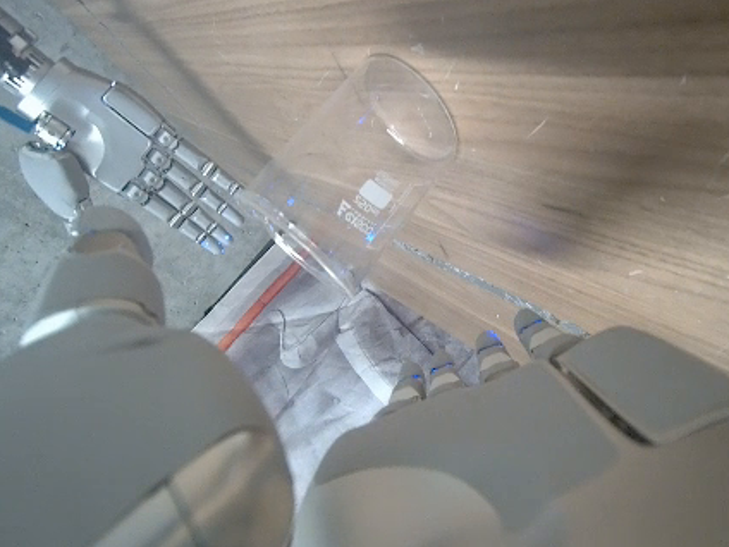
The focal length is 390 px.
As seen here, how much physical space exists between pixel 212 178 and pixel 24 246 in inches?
22.60

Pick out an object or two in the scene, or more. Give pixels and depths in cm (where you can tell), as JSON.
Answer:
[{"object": "wooden table", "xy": [714, 202], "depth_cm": 12.0}, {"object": "clear glass beaker", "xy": [356, 167]}]

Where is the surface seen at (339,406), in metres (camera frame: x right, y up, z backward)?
(-0.039, -0.216, -0.685)

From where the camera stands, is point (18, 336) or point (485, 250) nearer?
point (485, 250)

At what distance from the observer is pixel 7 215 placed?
0.80m

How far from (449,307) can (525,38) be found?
1.277 ft

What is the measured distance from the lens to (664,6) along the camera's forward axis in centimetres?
9.3

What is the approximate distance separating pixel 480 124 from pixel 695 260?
11.1 cm

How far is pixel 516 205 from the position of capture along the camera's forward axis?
0.21m

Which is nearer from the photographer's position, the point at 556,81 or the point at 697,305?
the point at 556,81

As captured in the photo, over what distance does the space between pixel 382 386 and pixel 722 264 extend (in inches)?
22.28

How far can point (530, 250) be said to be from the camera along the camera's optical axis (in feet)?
0.78

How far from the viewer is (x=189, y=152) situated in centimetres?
46.1

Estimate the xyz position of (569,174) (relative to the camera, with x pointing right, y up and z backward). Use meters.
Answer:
(0.093, 0.041, -0.162)

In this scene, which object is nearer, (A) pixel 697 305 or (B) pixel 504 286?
(A) pixel 697 305

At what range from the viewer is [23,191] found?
0.81m

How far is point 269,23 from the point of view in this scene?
0.26 meters

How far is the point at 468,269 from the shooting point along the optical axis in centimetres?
34.0
